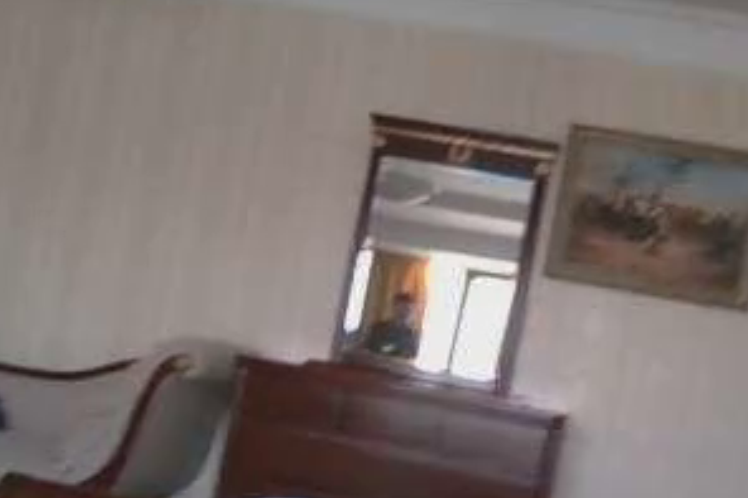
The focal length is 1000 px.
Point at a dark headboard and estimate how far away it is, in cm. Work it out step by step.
Location: (451, 463)
Endpoints: (233, 428), (549, 481)
Span in pixels = sqrt((549 - 233)^2 + (481 - 428)^2) = 320 px
Real span ≈ 106.8 cm
Depth = focal length * real span / span in pixels = 1000 * 106.8 / 320 = 333.8 cm
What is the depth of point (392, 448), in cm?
328.9
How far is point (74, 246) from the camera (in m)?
3.848
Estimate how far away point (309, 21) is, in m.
3.798
